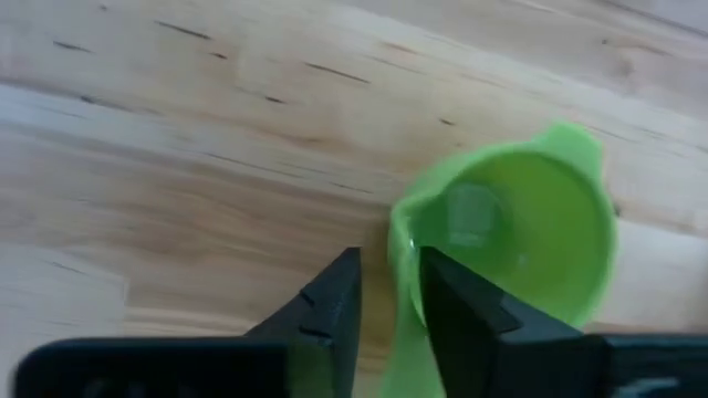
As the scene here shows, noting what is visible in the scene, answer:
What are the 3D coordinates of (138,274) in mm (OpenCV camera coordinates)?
(-69, 23, 111)

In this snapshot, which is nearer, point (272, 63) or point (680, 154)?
point (272, 63)

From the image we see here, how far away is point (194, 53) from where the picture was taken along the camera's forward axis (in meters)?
0.103

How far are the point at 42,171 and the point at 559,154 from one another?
14.3 centimetres

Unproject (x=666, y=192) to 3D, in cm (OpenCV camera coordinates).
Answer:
(12.6, -0.3, 14.7)

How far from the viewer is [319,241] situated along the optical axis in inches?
4.75

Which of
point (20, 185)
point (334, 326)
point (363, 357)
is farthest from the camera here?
point (363, 357)

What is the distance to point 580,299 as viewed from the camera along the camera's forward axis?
107 mm

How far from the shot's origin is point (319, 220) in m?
0.119

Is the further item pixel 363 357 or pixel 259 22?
pixel 363 357

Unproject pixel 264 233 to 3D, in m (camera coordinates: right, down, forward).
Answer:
(-0.031, 0.011, 0.117)

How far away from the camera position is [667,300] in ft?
0.517

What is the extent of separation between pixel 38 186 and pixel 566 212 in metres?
0.153

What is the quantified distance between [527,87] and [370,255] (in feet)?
0.267

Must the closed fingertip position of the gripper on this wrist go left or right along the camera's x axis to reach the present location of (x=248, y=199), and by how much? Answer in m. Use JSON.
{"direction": "left", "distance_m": 0.046}

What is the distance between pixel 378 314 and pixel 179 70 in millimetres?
102

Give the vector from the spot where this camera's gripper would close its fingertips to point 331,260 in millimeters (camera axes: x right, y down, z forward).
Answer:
(-21, 2, 14)

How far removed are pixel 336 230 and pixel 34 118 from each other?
9.1 centimetres

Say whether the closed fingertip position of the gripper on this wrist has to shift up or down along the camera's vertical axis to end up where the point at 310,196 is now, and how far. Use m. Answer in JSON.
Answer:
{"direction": "up", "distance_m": 0.020}

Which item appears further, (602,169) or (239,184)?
(602,169)

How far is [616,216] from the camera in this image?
14.4cm

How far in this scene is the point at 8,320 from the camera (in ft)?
0.346

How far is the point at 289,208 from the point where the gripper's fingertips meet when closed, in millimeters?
38

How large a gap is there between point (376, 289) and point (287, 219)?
0.133 ft

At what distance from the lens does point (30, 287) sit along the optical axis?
10.5cm

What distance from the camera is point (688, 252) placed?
0.155 metres

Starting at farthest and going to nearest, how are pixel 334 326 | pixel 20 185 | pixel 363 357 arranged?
pixel 363 357, pixel 20 185, pixel 334 326
